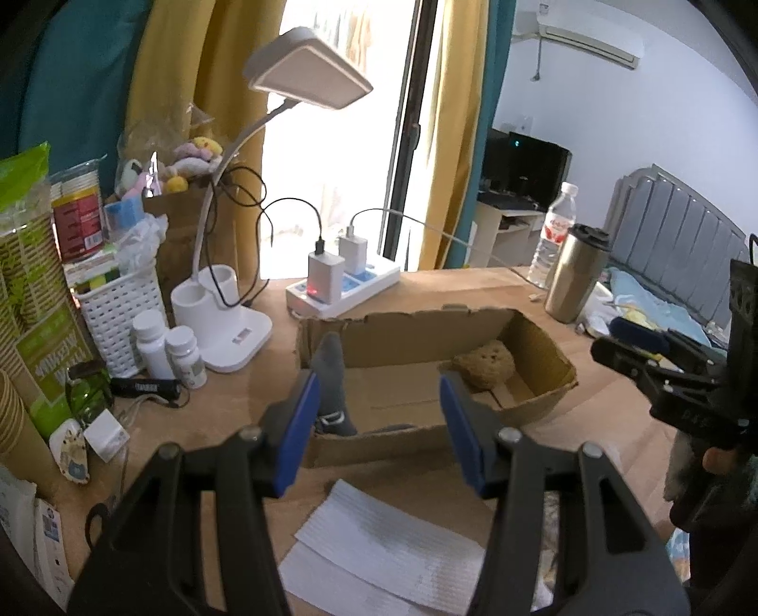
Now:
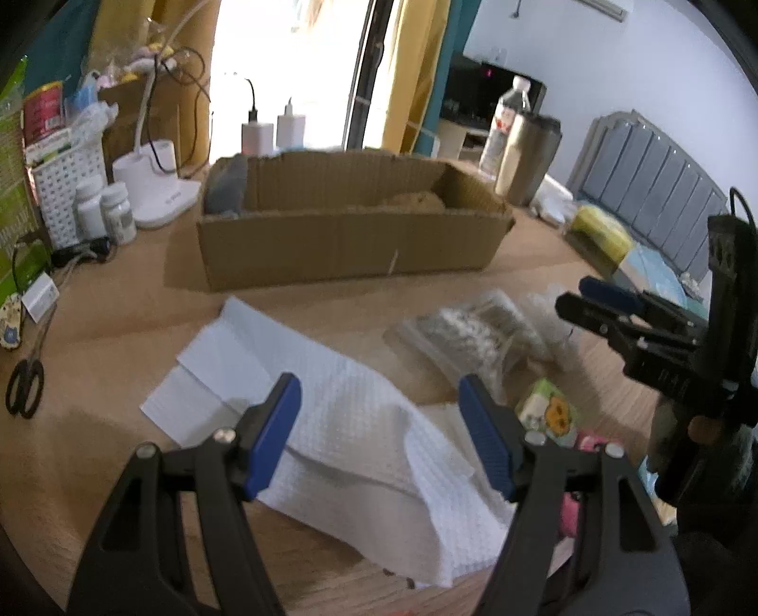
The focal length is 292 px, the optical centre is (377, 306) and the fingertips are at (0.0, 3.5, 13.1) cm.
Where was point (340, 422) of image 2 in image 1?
[449, 583]
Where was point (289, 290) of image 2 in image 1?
[387, 465]
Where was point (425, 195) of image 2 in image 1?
[497, 350]
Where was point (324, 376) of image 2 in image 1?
[431, 547]
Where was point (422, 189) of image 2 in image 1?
[491, 339]
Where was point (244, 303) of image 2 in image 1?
[350, 485]
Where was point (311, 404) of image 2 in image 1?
[422, 568]
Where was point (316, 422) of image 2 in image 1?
[428, 582]
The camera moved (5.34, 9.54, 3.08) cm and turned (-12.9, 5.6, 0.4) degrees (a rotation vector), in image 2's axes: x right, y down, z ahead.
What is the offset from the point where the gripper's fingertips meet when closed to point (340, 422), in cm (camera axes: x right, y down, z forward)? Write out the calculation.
In image 1: (449, 583)
Lens distortion: too large to triangulate
Estimated depth ≈ 13.9 cm
Right of the camera ≈ -1.9 cm
Down from the camera ≈ 5.9 cm
From the fingertips = (right, down, depth) − fingertips = (-1.9, 5.9, 13.9) − (0.0, 3.5, 13.1) = (-1.9, 2.4, 0.8) cm
Would closing now pinch that exact spot? no
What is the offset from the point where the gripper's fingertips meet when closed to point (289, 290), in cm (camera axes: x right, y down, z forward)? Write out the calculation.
In image 1: (387, 465)
Lens distortion: too large to triangulate
Estimated depth ≈ 21.6 cm
Right of the camera ≈ -6.7 cm
Down from the camera ≈ -1.3 cm
From the fingertips = (right, down, depth) − fingertips = (-6.7, -1.3, 21.6) − (0.0, 3.5, 13.1) = (-6.7, -4.8, 8.5) cm
Would closing now pinch that exact spot? no
